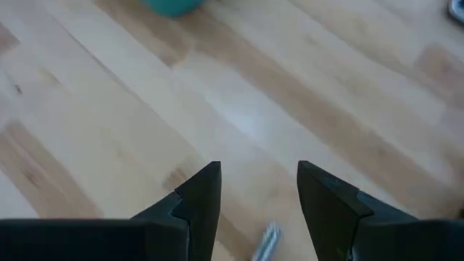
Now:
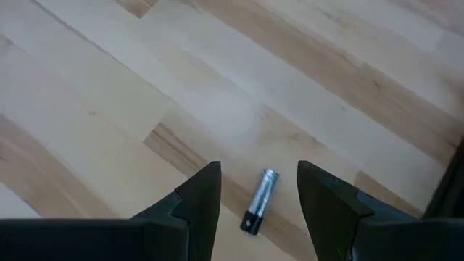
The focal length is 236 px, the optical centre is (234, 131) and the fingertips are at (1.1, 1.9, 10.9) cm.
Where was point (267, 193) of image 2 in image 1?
[268, 248]
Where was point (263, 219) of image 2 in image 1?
out of view
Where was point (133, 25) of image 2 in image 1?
[164, 74]
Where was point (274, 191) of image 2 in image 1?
[275, 248]
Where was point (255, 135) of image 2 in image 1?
[262, 187]
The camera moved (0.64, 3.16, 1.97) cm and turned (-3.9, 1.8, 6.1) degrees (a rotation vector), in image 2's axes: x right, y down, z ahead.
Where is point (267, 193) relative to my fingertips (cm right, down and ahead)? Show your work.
Same point in image 1: (268, 248)
Lens distortion: small
With the camera's turn undone = (268, 248) rotated by (3.9, -1.8, -6.1) degrees = (271, 224)
Parallax in y = 224 - 193 = 31 px
Pixels from centre = 224 - 131 = 93 px
Depth = (focal length * move down - pixels from centre * move ahead) / parallax = (236 * 3.16 - 93 * 1.97) / 31 = (745.76 - 183.21) / 31 = 562.55 / 31 = 18.1 cm
Right of the camera = (x - centre x) * depth / focal length = (267 - 234) * 18.1 / 236 = 2.5 cm
Down from the camera = (y - centre y) * depth / focal length = (193 - 131) * 18.1 / 236 = 4.8 cm
Offset = (right, down, depth) - fingertips = (2.5, 4.8, 18.1) - (1.1, 1.9, 10.9) = (1.4, 2.9, 7.2) cm
Would the fingertips close on that exact spot? no
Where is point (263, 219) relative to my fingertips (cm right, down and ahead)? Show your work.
Same point in image 1: out of view, so can't triangulate
Depth by eye: about 18.3 cm
Right of the camera = (x - centre x) * depth / focal length = (263 - 234) * 18.3 / 236 = 2.2 cm
Down from the camera = (y - centre y) * depth / focal length = (219 - 131) * 18.3 / 236 = 6.8 cm
Offset = (right, down, depth) - fingertips = (2.2, 6.8, 18.3) - (1.1, 1.9, 10.9) = (1.1, 4.9, 7.4) cm
Would the fingertips close on that exact spot? no
